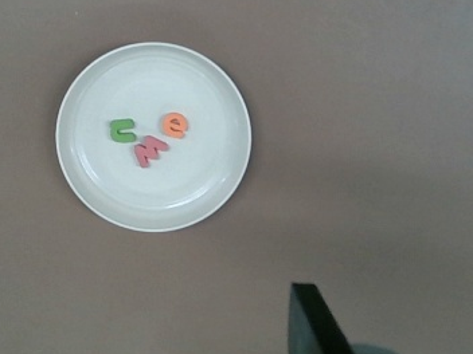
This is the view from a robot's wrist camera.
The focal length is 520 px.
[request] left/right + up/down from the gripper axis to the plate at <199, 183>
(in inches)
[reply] Right 1.6 in, down 2.7 in
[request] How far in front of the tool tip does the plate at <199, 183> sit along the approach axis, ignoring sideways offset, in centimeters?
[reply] Approximately 38.6 cm
